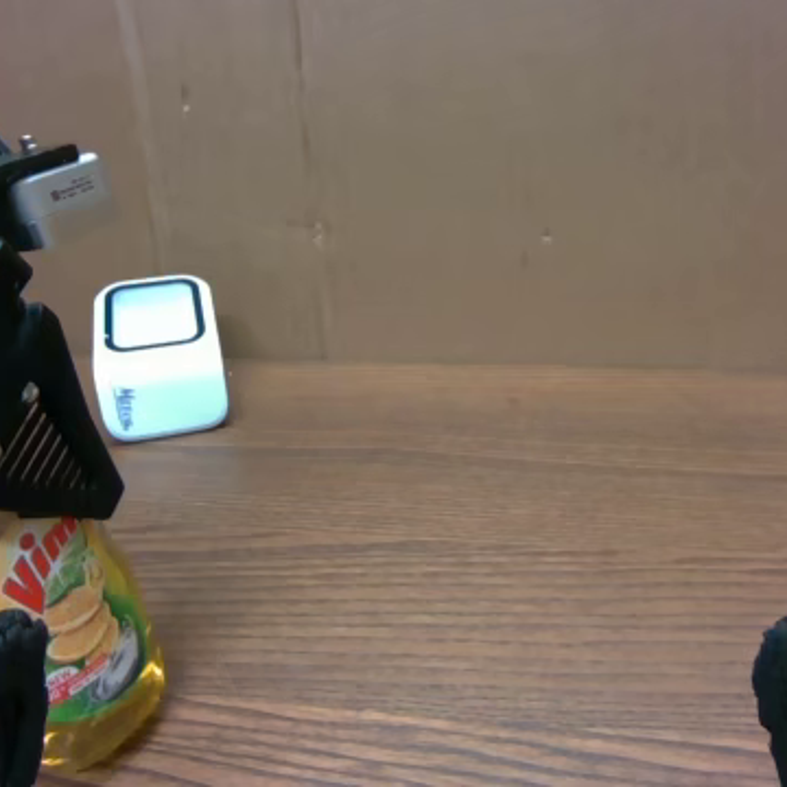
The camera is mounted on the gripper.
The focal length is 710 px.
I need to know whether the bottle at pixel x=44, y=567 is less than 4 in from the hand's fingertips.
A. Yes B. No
B
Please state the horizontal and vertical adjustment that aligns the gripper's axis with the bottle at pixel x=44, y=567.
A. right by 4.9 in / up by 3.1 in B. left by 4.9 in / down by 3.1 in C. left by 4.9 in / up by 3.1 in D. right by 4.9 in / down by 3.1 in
B
